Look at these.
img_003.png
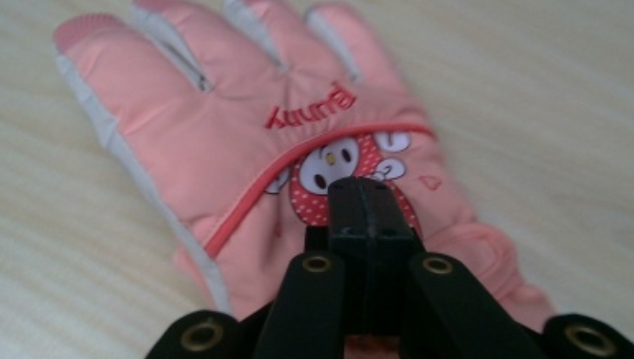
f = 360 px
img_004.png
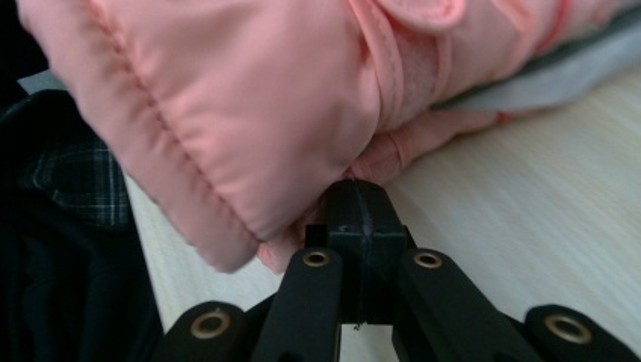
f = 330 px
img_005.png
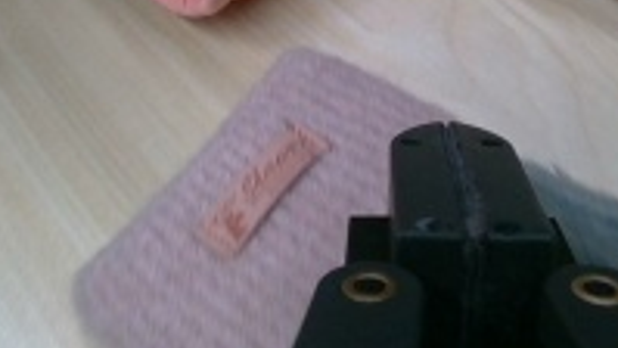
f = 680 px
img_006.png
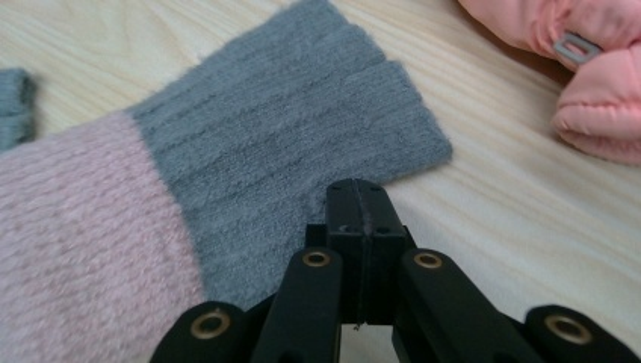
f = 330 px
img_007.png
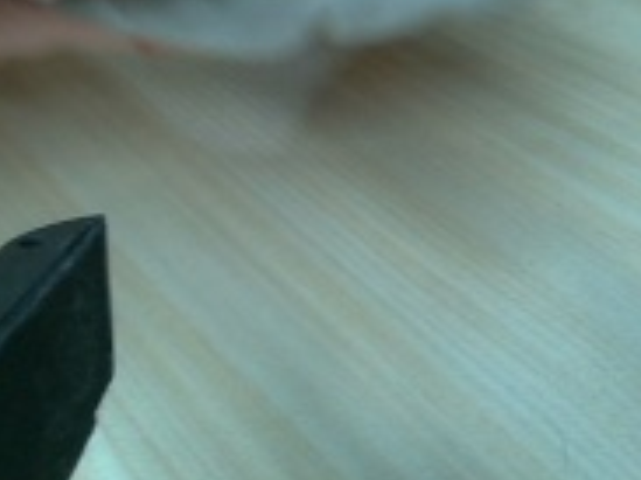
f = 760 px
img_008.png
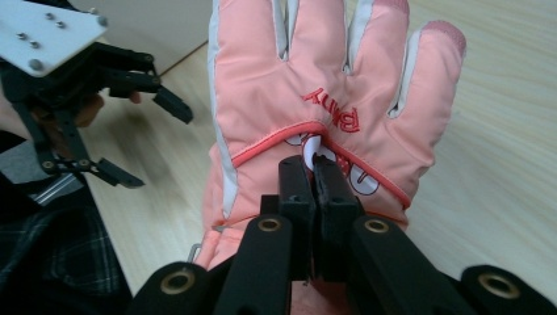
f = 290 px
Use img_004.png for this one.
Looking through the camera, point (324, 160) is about 0.081 m away.
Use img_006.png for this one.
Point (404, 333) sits 0.069 m from the camera.
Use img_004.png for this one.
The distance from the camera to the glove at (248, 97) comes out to 0.084 m.
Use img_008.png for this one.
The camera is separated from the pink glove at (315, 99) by 0.101 m.
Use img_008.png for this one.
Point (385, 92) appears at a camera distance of 0.109 m.
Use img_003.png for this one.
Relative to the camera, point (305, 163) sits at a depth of 0.117 m.
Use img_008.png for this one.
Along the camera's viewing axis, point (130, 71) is 0.268 m out.
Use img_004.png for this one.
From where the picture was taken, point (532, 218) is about 0.112 m away.
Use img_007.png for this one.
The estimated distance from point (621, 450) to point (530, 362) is 0.023 m.
